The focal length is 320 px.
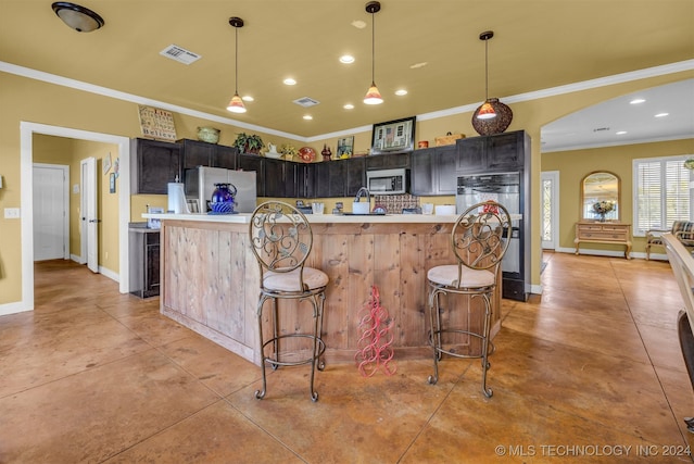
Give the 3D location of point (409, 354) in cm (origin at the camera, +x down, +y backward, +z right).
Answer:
(95, -249, 49)

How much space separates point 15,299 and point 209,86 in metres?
3.37

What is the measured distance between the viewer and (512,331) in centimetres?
312

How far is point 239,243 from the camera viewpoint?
8.16 feet

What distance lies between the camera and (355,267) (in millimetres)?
2420

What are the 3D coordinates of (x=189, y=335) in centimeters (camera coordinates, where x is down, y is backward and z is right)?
(95, -298, -145)

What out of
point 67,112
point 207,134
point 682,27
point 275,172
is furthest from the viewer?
point 275,172

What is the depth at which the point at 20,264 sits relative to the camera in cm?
373

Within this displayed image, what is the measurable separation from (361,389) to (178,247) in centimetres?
230

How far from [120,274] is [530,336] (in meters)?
5.30

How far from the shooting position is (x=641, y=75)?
379cm

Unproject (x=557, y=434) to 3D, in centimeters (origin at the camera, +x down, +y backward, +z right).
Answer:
(104, -167, 109)

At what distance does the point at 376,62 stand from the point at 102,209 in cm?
532

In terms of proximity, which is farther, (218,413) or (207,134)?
(207,134)

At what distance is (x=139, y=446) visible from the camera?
5.16ft

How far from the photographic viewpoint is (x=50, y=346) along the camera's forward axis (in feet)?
8.98

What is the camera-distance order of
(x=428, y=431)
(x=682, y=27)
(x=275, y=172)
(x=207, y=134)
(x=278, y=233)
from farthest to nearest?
(x=275, y=172), (x=207, y=134), (x=682, y=27), (x=278, y=233), (x=428, y=431)

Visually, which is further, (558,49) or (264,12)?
(558,49)

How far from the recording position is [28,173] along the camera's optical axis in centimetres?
375

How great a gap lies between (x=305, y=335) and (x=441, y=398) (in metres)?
0.95

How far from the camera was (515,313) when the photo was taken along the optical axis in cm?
370

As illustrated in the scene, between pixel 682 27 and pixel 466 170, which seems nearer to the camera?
pixel 682 27

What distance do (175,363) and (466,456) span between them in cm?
207
